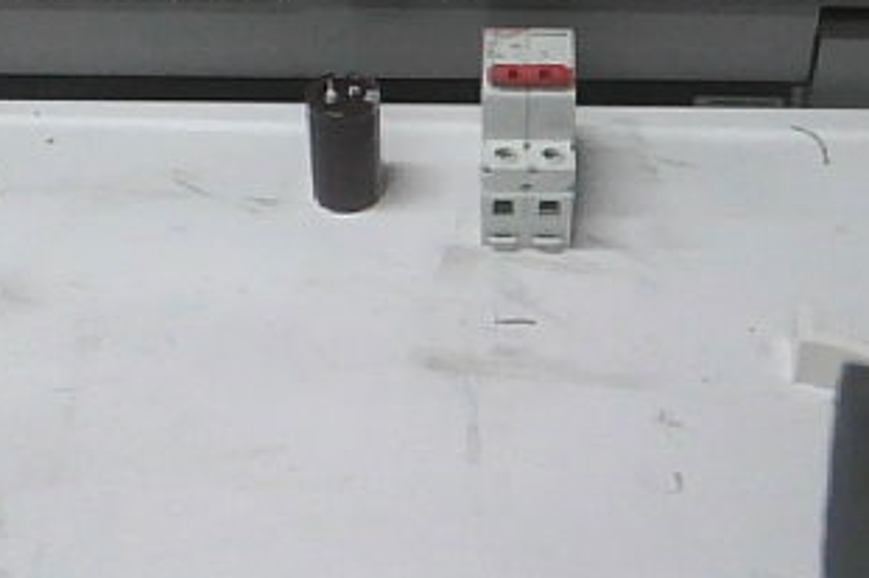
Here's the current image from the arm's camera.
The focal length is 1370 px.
The breaker at [529, 62] — how long is it, in mm? Answer in JSON. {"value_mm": 85}
Would you mind estimating how wide the breaker at [529, 62] is, in mm? Answer in JSON. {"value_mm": 36}
Where along the depth axis is the breaker at [529, 62], counting from the camera, in mm? Answer in JSON. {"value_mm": 529}
